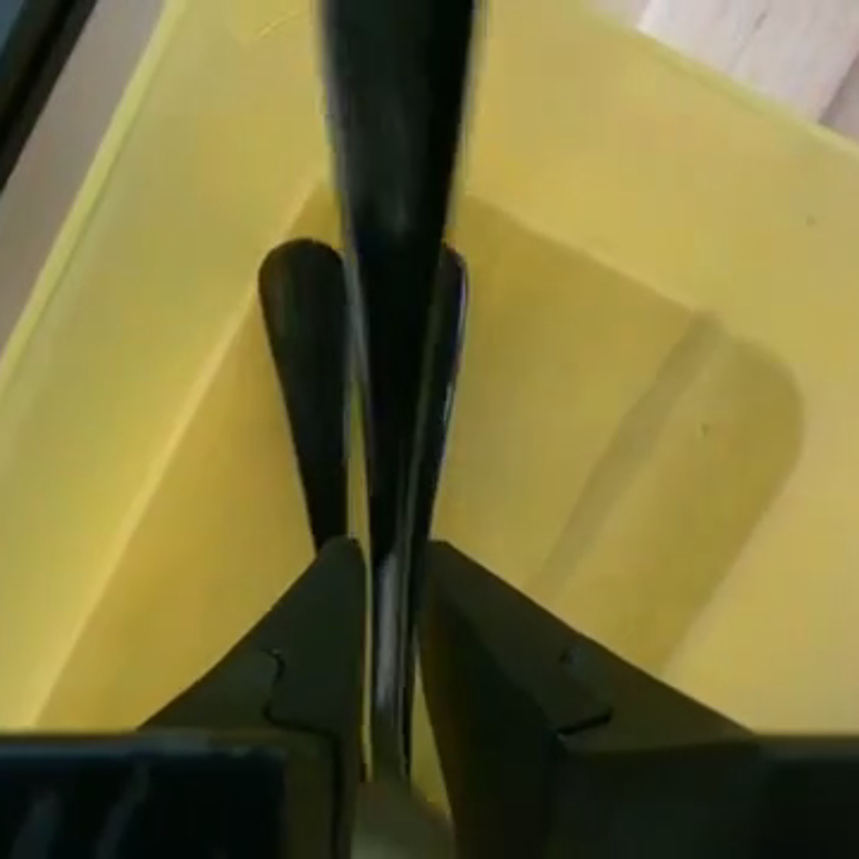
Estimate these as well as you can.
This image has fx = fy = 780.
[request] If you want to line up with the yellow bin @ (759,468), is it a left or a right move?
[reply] right
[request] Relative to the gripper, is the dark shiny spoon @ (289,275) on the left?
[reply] yes
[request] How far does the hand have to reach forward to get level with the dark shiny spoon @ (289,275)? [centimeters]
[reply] 5.1
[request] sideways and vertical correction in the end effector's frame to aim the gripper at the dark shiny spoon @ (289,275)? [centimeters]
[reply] left 1.6 / up 3.4
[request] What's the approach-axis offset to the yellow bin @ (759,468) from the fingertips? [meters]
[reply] 0.041
